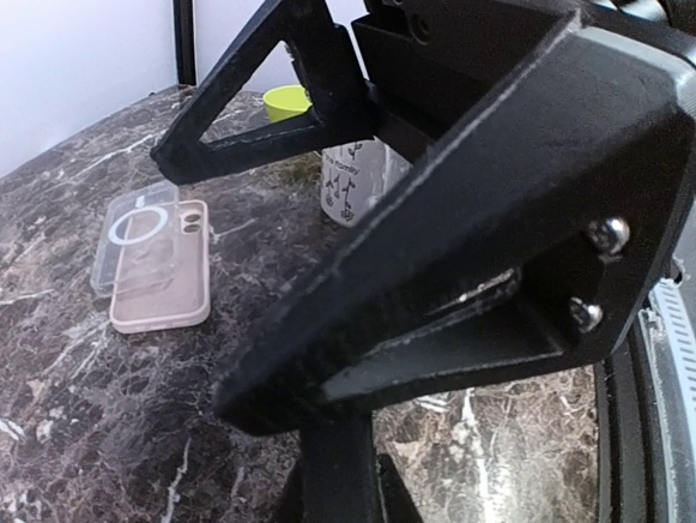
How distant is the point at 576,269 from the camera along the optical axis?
0.211 ft

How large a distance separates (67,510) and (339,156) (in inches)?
12.49

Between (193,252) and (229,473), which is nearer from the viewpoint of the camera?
(229,473)

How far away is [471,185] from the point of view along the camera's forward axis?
0.046 meters

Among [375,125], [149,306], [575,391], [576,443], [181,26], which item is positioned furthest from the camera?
[181,26]

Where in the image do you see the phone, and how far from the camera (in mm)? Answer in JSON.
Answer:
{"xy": [163, 266], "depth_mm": 305}

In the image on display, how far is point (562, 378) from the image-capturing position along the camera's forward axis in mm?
259

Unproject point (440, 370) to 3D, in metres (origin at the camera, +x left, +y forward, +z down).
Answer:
(-0.016, 0.070, 0.019)

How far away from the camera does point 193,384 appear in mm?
236

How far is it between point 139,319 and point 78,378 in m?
0.060

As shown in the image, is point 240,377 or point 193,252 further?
point 193,252

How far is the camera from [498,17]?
6.3 centimetres

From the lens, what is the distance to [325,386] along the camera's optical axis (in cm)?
6.5

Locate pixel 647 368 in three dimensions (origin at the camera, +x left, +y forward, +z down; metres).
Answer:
(-0.242, 0.264, 0.087)

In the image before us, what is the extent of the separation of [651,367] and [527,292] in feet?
0.954

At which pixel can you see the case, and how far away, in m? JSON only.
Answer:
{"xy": [127, 234], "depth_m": 0.324}

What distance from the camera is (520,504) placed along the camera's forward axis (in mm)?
191

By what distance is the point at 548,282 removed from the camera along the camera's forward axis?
7.2cm

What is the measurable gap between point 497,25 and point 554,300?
0.173ft
